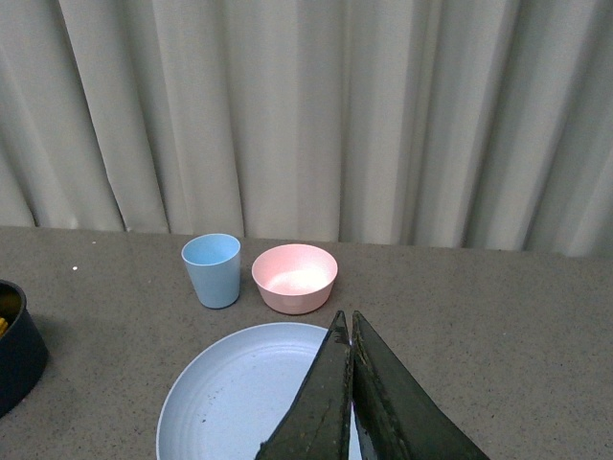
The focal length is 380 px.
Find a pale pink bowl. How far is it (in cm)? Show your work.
Location: (294, 275)
Opposite edges: (254, 278), (334, 278)
Size in the image = 334 − 254 = 80 px
Physical size ≈ 11.3 cm
Depth = focal length × physical size ÷ size in the image = 380 × 11.3 ÷ 80 = 53.7 cm
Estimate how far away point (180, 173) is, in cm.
62.6
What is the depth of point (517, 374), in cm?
42.7
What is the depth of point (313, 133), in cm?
58.0
